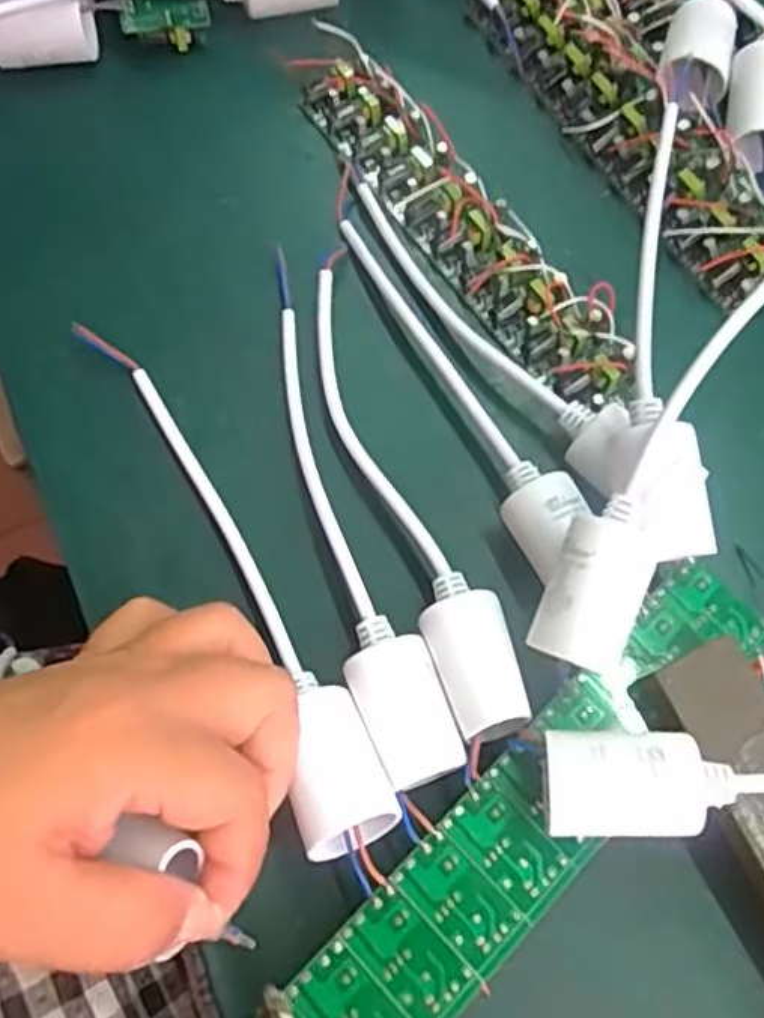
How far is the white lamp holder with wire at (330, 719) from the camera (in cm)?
29.5
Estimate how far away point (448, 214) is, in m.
0.341
